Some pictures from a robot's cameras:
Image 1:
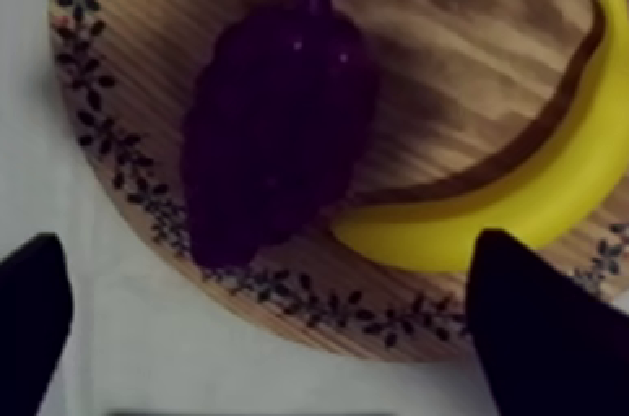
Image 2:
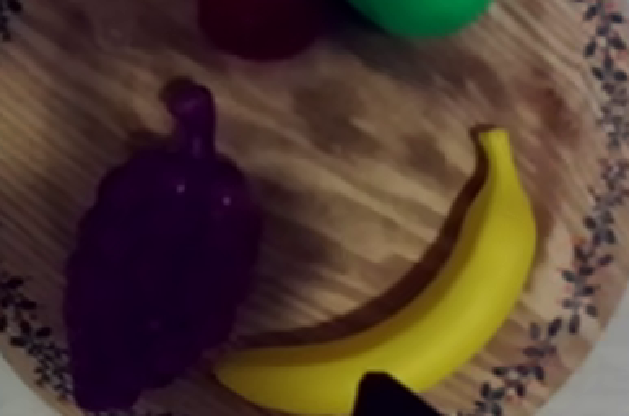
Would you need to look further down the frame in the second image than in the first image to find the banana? Yes.
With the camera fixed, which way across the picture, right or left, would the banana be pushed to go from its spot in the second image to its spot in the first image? Right.
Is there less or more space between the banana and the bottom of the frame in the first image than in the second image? More.
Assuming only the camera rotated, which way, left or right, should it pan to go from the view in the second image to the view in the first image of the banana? Left.
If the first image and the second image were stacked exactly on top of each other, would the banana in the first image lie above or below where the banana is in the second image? Above.
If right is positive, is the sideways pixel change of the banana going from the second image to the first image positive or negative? Positive.
